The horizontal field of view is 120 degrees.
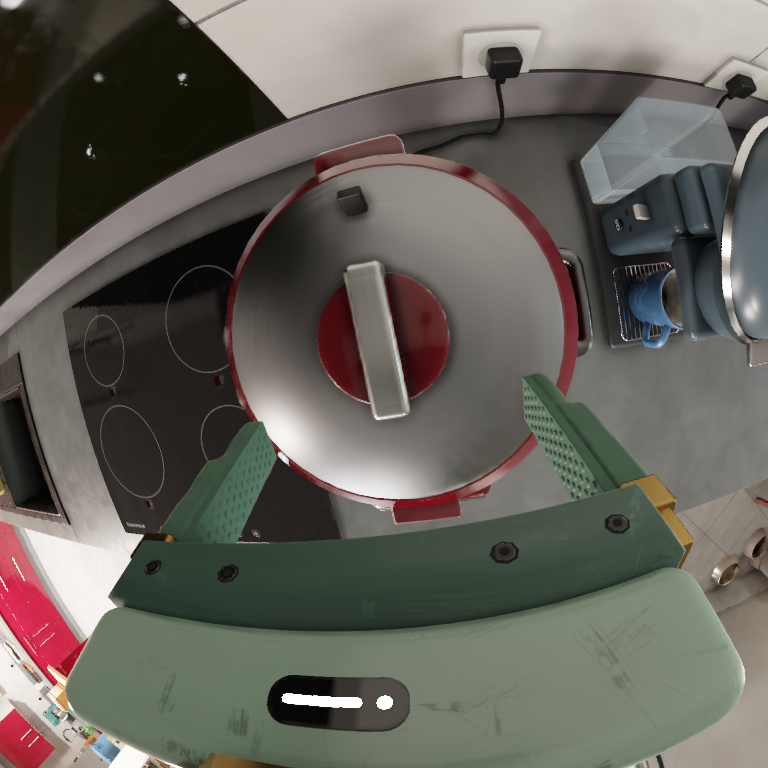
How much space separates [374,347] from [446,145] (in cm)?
41.0

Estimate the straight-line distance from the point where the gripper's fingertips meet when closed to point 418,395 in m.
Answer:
0.08

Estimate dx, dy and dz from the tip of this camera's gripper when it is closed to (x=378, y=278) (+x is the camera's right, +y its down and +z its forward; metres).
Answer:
(-0.007, -0.076, 0.054)

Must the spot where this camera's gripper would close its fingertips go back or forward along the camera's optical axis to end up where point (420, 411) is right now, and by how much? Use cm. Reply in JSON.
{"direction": "forward", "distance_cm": 9.0}

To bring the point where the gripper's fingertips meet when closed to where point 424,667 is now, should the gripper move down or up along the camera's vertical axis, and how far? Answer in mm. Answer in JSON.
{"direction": "down", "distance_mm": 21}

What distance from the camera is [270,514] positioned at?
0.61 meters

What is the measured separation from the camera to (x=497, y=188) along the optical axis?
0.761 feet

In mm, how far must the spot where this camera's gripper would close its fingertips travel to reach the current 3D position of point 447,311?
103

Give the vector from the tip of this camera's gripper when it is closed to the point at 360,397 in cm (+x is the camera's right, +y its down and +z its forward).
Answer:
(-1.9, -0.6, 8.7)

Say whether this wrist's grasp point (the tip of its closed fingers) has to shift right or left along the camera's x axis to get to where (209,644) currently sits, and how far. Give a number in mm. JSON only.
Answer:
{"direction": "left", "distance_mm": 31}

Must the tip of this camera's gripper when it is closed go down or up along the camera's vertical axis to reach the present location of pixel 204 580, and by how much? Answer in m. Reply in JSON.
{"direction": "down", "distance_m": 0.023}

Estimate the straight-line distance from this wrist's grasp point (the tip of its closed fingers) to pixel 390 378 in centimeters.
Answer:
6.6

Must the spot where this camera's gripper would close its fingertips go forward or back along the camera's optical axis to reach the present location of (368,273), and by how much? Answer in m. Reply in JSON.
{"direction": "forward", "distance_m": 0.053}

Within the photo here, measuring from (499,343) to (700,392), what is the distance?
1.651ft

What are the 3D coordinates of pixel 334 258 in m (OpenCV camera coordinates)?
(-0.033, -0.083, 0.233)

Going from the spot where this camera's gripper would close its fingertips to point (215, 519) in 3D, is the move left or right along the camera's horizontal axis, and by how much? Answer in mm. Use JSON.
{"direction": "left", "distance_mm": 57}

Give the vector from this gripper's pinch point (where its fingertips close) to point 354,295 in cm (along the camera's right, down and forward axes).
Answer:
(-2.1, -6.7, 5.7)

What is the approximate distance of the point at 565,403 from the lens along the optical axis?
0.372ft

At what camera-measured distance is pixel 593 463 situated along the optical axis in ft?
0.28

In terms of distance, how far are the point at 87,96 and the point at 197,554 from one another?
40.3 centimetres
